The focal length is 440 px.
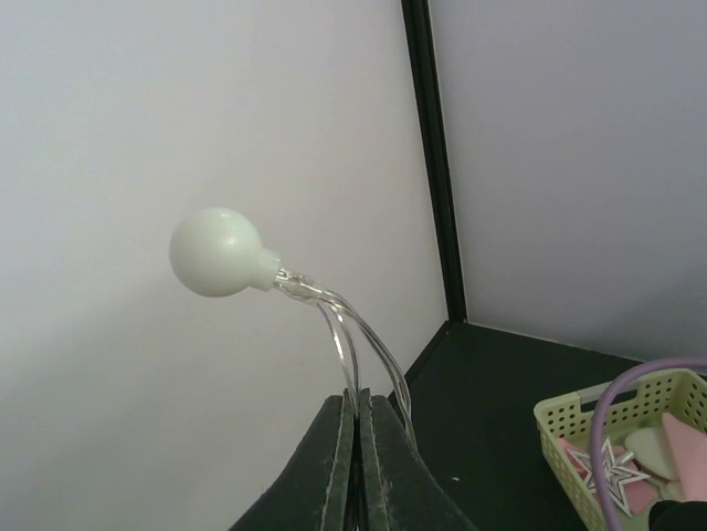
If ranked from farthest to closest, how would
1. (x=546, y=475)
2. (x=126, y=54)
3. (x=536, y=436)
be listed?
1. (x=536, y=436)
2. (x=546, y=475)
3. (x=126, y=54)

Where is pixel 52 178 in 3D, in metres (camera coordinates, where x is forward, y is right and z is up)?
(0.315, -0.222, 0.066)

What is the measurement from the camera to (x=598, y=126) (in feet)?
1.965

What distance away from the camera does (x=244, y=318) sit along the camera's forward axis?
18.88 inches

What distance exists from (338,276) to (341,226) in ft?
0.225

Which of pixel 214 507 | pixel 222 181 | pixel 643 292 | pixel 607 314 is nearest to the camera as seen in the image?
pixel 222 181

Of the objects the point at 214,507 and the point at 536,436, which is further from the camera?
the point at 536,436

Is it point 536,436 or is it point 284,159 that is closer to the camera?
point 284,159

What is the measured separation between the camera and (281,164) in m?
0.490

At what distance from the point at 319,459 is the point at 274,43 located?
0.483 m

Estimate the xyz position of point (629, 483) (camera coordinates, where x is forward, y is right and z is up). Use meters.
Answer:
(0.515, 0.330, -0.259)

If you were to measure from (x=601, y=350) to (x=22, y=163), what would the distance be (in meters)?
0.849

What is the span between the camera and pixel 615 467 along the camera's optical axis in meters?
0.526

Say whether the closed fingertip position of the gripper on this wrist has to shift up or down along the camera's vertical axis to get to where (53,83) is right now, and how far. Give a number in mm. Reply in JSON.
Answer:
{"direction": "up", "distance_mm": 165}

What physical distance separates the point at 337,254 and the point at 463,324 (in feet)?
1.250

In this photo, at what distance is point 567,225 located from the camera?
2.279ft

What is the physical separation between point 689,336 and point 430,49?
1.978 feet

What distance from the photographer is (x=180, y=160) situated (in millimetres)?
393

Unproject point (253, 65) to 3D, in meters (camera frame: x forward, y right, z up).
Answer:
(0.442, -0.104, 0.207)

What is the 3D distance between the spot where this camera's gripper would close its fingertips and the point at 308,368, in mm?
497

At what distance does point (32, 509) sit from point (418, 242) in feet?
2.005

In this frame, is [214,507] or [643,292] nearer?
[214,507]

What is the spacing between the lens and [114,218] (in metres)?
0.354

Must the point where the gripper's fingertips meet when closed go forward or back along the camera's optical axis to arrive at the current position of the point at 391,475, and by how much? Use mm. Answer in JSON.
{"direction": "back", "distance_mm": 37}

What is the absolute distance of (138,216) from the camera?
1.214ft

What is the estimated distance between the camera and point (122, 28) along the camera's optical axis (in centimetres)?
33.8

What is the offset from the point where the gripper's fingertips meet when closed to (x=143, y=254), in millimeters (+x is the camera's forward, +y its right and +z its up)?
(282, -186, 45)
